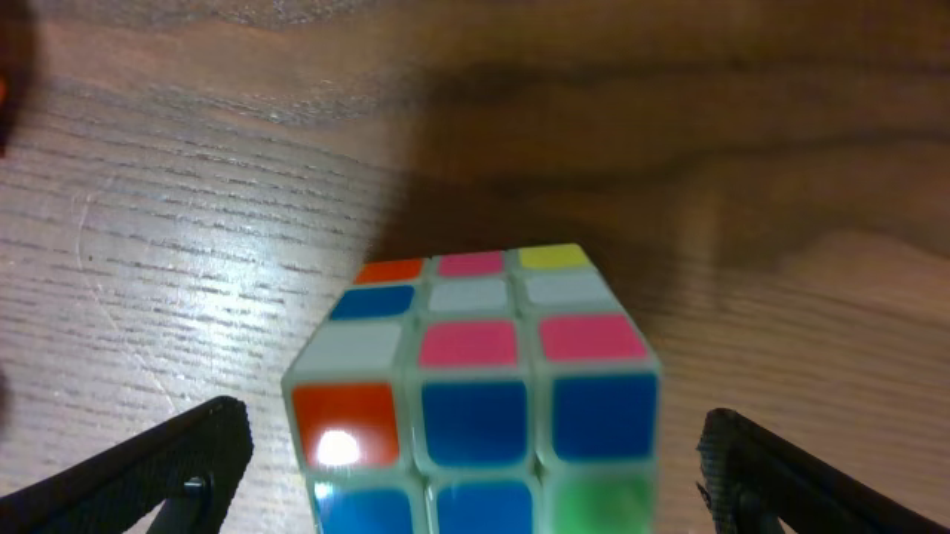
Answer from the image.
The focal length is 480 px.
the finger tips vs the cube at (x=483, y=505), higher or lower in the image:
higher
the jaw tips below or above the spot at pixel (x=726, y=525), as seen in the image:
above
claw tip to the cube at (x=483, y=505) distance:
2.1 centimeters
